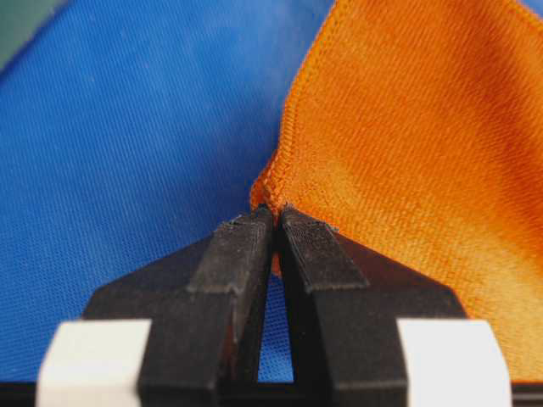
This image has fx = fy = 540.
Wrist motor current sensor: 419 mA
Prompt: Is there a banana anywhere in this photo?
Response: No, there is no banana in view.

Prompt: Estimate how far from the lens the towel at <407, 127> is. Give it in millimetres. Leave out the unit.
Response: 208

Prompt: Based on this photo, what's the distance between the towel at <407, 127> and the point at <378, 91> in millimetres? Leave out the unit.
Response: 18

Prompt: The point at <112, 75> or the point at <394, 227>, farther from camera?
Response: point at <112, 75>

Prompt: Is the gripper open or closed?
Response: Closed, with its tips together

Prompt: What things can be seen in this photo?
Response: An orange cloth, a blue cloth, a dark green area in the upper left corner, and a black gripper with white parts are in view.

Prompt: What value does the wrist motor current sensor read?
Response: 419 mA

